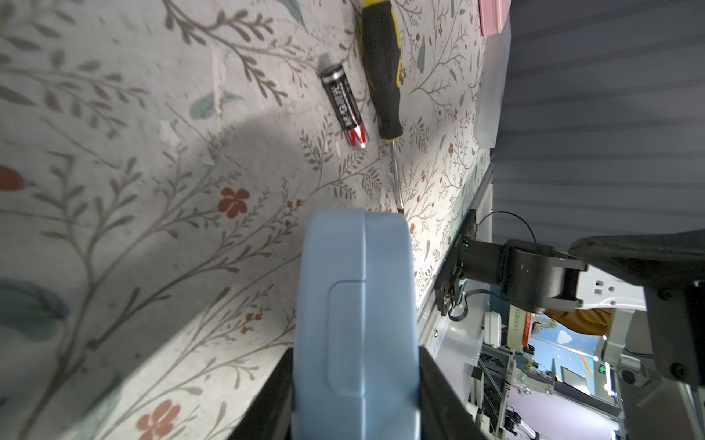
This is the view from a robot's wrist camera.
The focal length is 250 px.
Operator: How far from the spot at (361, 25) is the spot at (88, 340), in mm? Digits only.
Robot: 201
Operator: Identify whichever of the spot at (296, 239) and the spot at (400, 406) lies farther from the camera.
Robot: spot at (296, 239)
Operator: Give an estimate of the distance between the spot at (357, 376) and the spot at (94, 283). I need it in mm. Digits only.
Robot: 85
Operator: What's the camera's distance to the spot at (528, 23), in mm? Digits only.
Robot: 445
Operator: Is it more than 400 mm from the camera to the spot at (361, 25)? (yes/no)
Robot: no
